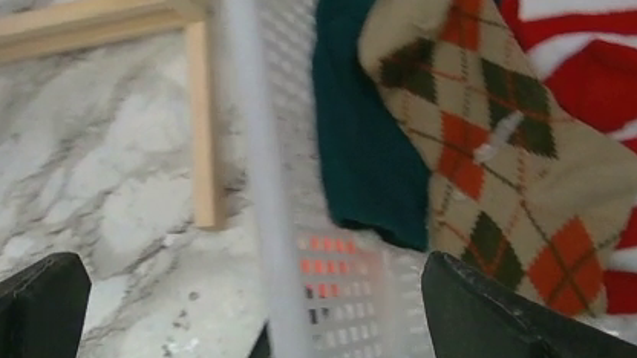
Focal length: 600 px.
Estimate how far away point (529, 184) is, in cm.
27.1
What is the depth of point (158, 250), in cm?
36.2
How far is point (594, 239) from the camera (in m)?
0.262
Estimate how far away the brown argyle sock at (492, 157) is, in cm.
28.2
